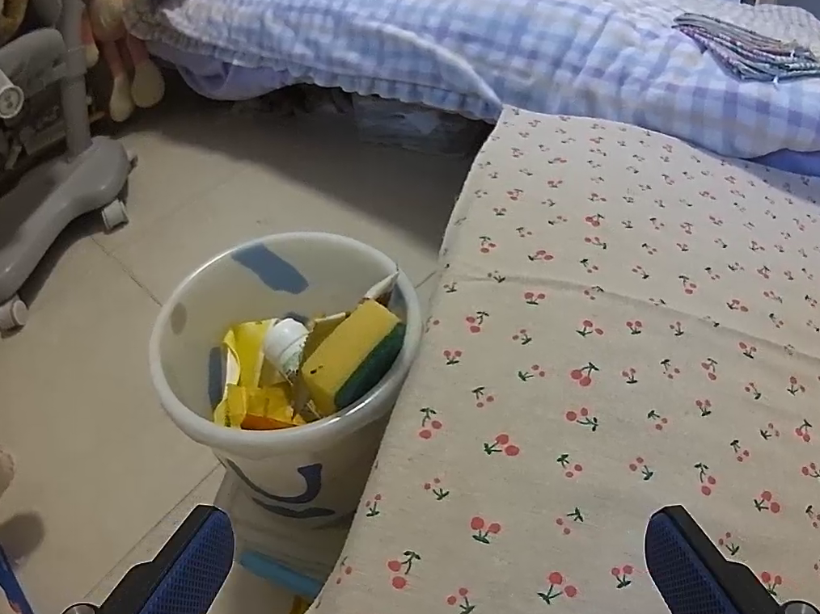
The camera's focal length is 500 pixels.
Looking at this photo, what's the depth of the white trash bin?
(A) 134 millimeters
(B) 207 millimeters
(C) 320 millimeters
(C)

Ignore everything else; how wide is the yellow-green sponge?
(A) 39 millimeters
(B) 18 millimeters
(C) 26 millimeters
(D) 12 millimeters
(A)

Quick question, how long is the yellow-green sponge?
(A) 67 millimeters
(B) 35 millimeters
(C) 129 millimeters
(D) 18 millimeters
(A)

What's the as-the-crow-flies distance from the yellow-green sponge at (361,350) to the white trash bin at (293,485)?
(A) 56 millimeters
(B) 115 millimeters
(B)

